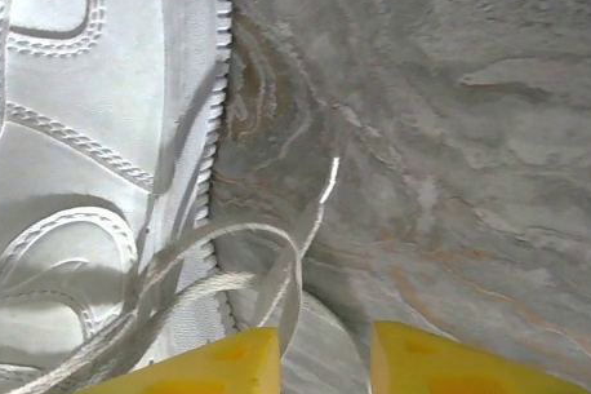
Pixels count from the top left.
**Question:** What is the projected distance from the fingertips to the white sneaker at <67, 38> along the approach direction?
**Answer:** roughly 5.3 centimetres

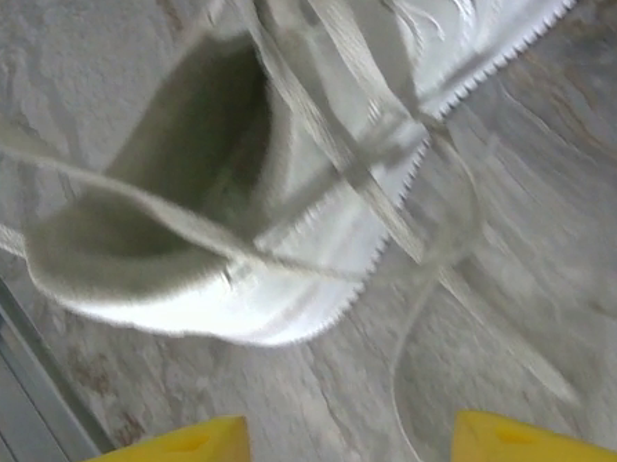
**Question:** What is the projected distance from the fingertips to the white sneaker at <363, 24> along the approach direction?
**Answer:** roughly 9.3 centimetres

